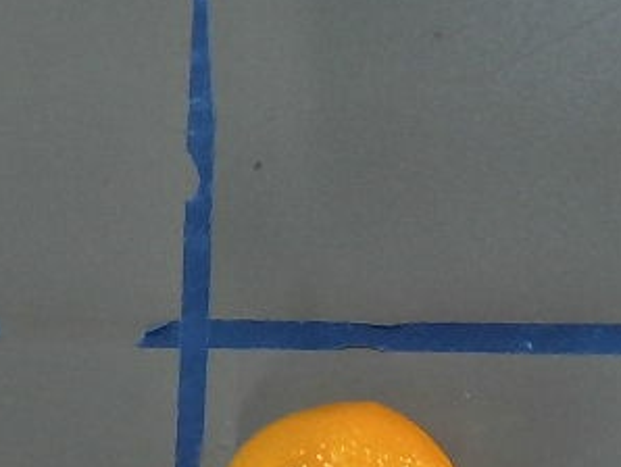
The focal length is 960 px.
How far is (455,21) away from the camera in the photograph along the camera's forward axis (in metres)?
0.329

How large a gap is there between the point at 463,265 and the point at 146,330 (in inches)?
4.37

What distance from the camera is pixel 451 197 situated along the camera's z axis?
0.321 metres

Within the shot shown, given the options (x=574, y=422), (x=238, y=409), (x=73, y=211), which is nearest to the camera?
(x=574, y=422)

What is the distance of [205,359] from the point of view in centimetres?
33.3

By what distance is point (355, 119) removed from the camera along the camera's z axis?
0.332 meters

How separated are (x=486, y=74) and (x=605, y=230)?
0.216ft

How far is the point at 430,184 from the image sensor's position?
0.323m

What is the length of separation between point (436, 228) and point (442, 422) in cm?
6.4

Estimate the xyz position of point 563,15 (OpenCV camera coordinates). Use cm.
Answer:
(8.4, -7.2, 32.0)

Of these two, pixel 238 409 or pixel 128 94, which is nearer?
pixel 238 409

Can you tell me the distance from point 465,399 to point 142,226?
12.7 cm

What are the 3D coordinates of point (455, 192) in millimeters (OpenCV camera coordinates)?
(48, -14, 320)

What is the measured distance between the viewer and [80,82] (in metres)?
0.359

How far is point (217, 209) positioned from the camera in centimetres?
34.0

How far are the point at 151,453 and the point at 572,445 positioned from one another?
142 mm

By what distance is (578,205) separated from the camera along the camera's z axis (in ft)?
1.016

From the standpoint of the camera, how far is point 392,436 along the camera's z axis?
0.907 ft

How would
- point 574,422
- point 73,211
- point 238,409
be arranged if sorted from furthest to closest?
point 73,211
point 238,409
point 574,422

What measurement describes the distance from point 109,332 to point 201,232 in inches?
1.85

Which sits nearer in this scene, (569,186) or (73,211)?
(569,186)

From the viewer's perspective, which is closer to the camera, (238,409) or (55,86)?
(238,409)

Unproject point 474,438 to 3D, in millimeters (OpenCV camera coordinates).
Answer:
(53, 67, 307)
